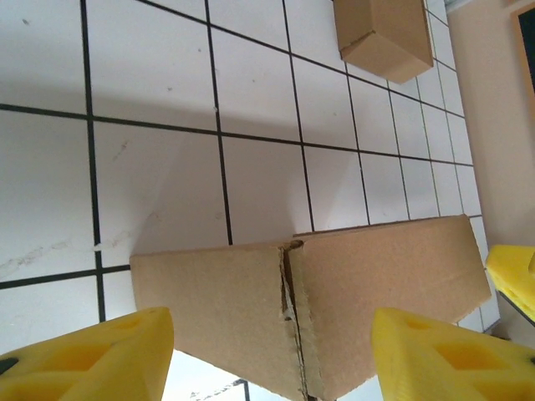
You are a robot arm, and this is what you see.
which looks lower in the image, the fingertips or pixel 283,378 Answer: Pixel 283,378
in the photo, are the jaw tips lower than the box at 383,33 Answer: Yes
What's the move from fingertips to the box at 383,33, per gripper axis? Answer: Right 5.3 inches; up 3.1 inches; forward 14.4 inches
